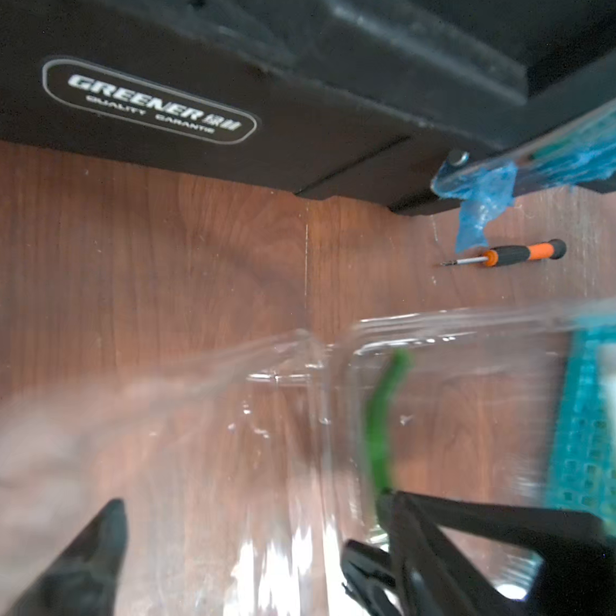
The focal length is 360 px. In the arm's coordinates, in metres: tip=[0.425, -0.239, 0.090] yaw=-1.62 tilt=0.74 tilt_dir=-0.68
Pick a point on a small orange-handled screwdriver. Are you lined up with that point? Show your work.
Small orange-handled screwdriver: at (502, 255)
Going straight down, the gripper lands at: (187, 437)
Offset right in the image ≈ 0.226 m
Offset up in the image ≈ 0.096 m
Image right, in the arm's axes = (cos(yaw), sin(yaw)) = (cos(-1.62), sin(-1.62)) = (-0.049, -0.999)
Image up, in the arm's axes = (-sin(yaw), cos(yaw)) = (0.999, -0.049)
Move = offset right × image right + offset up × image up = 0.226 × (-0.049, -0.999) + 0.096 × (0.999, -0.049) = (0.085, -0.230) m
Target = tip + move = (0.425, -0.239) + (0.085, -0.230) = (0.510, -0.469) m
Length of the move = √(0.085² + (-0.230)²) = 0.245 m
Lined up (within 0.02 m)? 0.245 ≥ 0.02, so no
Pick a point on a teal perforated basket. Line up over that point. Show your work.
Teal perforated basket: at (580, 469)
Going straight down, the gripper lands at: (187, 437)
Offset right in the image ≈ 0.282 m
Offset up in the image ≈ -0.047 m
Image right, in the arm's axes = (cos(yaw), sin(yaw)) = (cos(-1.62), sin(-1.62)) = (-0.049, -0.999)
Image up, in the arm's axes = (-sin(yaw), cos(yaw)) = (0.999, -0.049)
Move = offset right × image right + offset up × image up = 0.282 × (-0.049, -0.999) + (-0.047) × (0.999, -0.049) = (-0.061, -0.279) m
Target = tip + move = (0.425, -0.239) + (-0.061, -0.279) = (0.364, -0.518) m
Length of the move = √((-0.061)² + (-0.279)²) = 0.286 m
Lined up to begin with (within 0.02 m)? 0.286 ≥ 0.02, so no
